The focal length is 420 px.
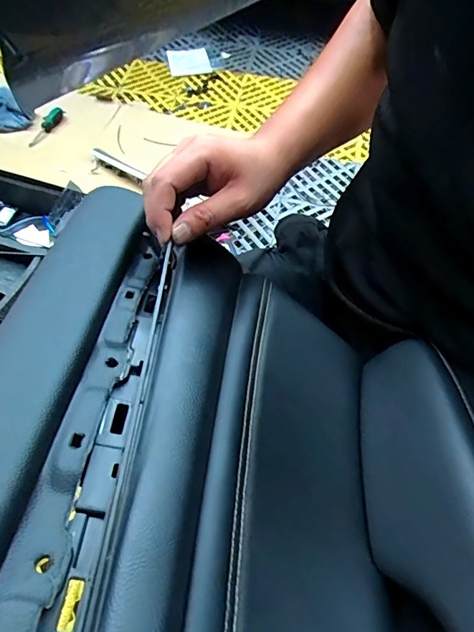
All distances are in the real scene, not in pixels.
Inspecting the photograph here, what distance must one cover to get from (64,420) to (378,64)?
401 millimetres

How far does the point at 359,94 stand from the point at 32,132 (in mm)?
1189

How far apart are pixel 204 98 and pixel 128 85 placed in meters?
0.286

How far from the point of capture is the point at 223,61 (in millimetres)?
1558

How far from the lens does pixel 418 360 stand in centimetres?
32.3

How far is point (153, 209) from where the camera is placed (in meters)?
0.334

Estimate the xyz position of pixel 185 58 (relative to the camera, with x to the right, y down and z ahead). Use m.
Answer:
(-0.201, -1.000, 1.628)

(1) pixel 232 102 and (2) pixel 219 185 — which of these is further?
(1) pixel 232 102

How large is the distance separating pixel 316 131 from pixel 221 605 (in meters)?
0.364

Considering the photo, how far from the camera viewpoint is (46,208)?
3.402 ft

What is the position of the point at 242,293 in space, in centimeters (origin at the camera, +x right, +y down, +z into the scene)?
(0.4, -2.0, 38.0)

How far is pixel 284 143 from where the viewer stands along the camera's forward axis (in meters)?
0.367

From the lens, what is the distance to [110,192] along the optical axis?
41.8 cm

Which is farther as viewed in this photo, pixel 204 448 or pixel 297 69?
pixel 297 69

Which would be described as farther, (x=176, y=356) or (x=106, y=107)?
(x=106, y=107)

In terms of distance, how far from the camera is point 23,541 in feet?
0.713

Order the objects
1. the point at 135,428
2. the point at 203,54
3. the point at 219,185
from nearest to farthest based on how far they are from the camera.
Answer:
the point at 135,428
the point at 219,185
the point at 203,54

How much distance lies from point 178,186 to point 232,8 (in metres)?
1.140

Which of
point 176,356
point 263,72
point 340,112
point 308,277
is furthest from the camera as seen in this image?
point 263,72

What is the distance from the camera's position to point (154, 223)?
1.103 feet

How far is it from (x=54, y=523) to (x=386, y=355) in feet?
0.887

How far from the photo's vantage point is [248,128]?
135.6 centimetres

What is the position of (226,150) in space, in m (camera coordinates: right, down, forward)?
(-0.008, -0.133, 0.336)
